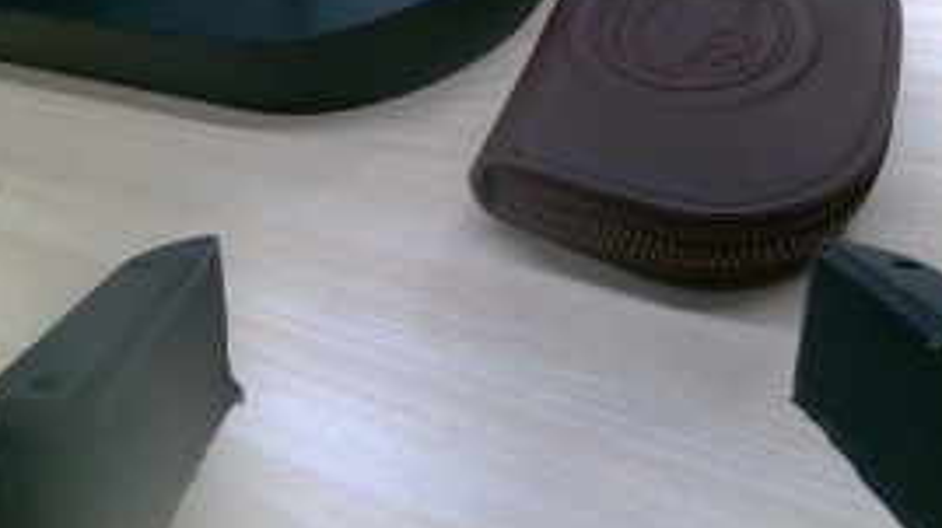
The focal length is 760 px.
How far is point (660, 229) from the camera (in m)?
0.161
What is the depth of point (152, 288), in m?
0.084
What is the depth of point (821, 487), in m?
0.144
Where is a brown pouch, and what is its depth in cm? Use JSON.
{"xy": [684, 152], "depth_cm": 16.5}
